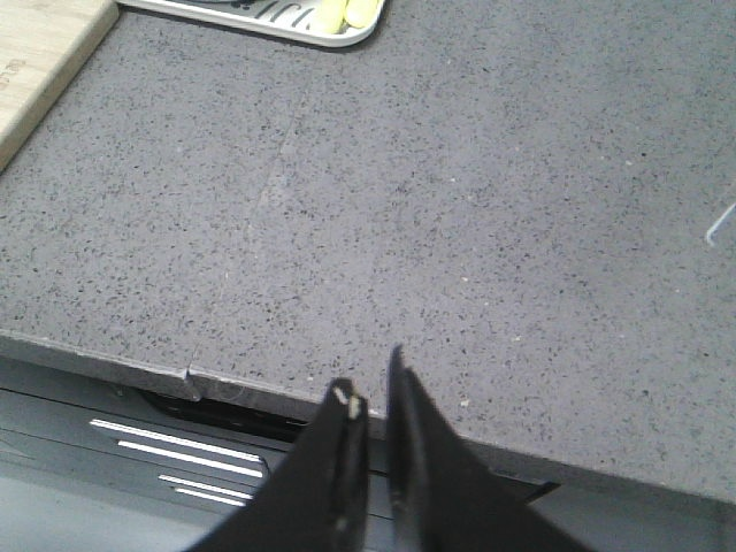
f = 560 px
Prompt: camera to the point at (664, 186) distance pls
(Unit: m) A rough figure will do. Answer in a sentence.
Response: Relative to the camera, the point at (664, 186) sits at a depth of 0.37 meters.

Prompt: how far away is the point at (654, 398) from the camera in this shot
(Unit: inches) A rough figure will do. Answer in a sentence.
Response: Along the camera's viewing axis, the point at (654, 398) is 12 inches out.

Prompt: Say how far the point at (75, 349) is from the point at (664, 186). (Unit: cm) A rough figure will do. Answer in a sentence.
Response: As the crow flies, the point at (75, 349) to the point at (664, 186) is 37 centimeters.

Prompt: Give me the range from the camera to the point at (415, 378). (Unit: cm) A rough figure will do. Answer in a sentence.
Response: The z-distance from the camera to the point at (415, 378) is 11 centimeters.

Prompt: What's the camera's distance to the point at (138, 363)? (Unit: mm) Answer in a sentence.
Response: The point at (138, 363) sits 293 millimeters from the camera.

